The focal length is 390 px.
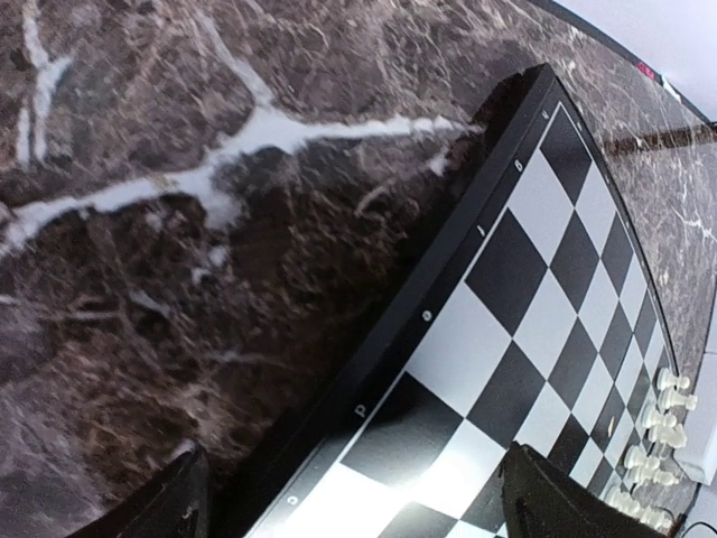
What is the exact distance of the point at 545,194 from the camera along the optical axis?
12.9cm

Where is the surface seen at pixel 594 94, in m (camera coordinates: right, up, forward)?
(0.145, 0.104, 0.179)

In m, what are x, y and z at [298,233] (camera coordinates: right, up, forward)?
(-0.014, 0.010, 0.107)

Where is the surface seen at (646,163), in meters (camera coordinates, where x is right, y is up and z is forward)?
(0.217, 0.078, 0.214)

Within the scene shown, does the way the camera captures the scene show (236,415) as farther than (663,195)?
No

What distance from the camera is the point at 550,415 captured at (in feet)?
0.45

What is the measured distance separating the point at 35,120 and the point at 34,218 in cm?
2.6

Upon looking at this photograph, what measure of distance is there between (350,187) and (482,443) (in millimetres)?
97

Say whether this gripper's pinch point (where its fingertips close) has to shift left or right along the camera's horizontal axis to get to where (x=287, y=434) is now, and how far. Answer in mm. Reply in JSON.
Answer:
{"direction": "left", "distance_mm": 21}

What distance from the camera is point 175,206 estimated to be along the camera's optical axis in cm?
9.2

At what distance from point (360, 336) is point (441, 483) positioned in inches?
2.30

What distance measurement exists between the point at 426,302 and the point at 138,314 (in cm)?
7.8

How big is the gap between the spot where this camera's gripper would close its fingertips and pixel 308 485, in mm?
14

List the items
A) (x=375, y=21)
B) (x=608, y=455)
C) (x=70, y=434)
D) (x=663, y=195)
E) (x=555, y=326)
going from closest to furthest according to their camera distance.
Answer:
(x=70, y=434), (x=375, y=21), (x=555, y=326), (x=608, y=455), (x=663, y=195)

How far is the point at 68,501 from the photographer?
7.8cm

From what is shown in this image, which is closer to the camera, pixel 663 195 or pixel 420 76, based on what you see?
pixel 420 76

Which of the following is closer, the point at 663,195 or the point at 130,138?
the point at 130,138

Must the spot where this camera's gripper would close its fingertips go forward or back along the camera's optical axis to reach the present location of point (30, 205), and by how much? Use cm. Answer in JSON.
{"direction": "back", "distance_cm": 1.8}

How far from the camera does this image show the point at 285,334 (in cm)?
10.6

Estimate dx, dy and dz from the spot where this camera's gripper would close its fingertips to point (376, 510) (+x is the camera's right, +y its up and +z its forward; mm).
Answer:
(6, -20, 10)

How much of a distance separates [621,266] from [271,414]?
17.6 centimetres

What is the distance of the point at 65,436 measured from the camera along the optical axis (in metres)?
0.08

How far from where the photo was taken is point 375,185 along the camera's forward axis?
0.12m

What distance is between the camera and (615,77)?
195mm

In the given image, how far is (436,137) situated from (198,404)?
11.4cm

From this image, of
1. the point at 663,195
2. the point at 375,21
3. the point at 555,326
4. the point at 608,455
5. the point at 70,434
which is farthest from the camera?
the point at 663,195

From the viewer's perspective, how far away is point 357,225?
0.12 m
